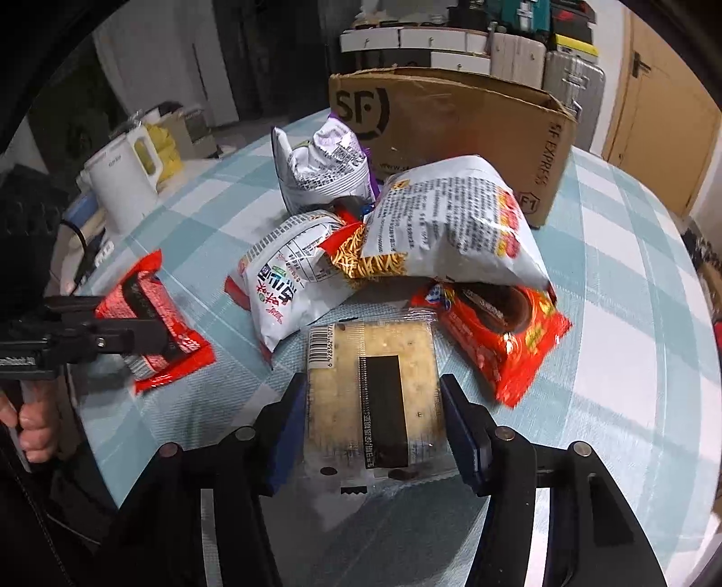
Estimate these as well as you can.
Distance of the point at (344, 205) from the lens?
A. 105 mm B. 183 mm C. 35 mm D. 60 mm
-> B.
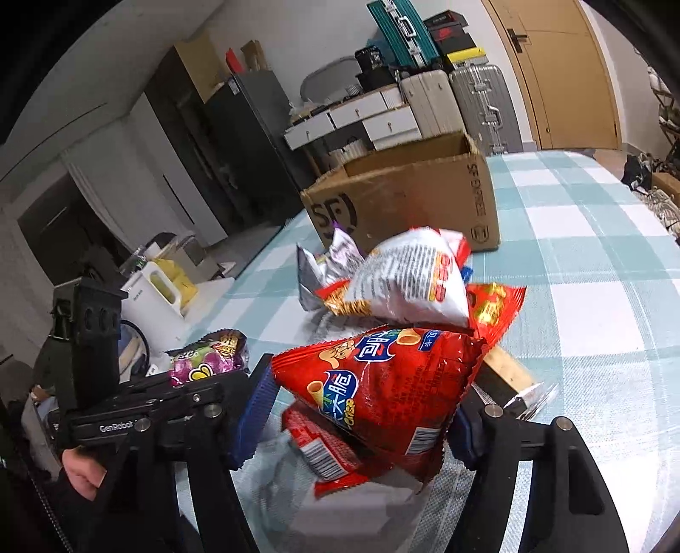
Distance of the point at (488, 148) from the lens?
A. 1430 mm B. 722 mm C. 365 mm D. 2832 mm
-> A.
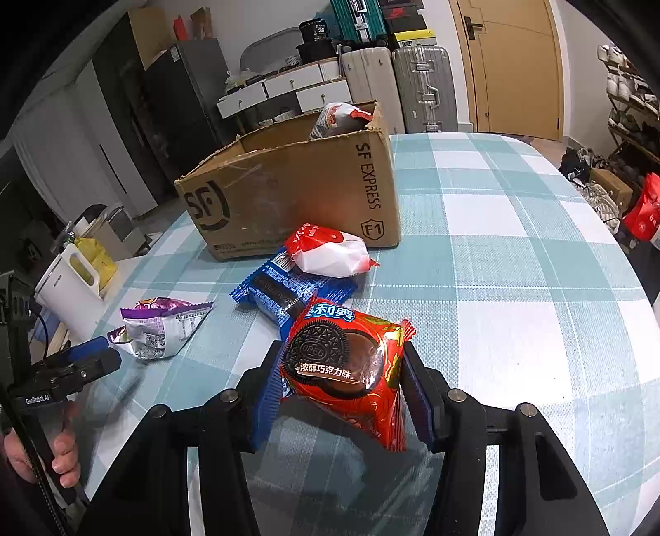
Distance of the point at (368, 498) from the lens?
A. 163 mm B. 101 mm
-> B.
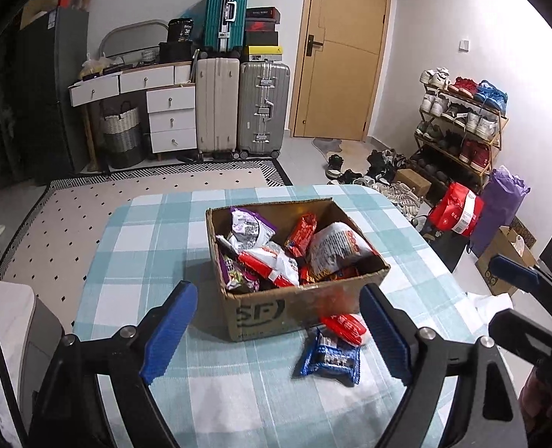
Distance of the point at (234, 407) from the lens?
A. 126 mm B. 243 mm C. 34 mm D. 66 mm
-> B.
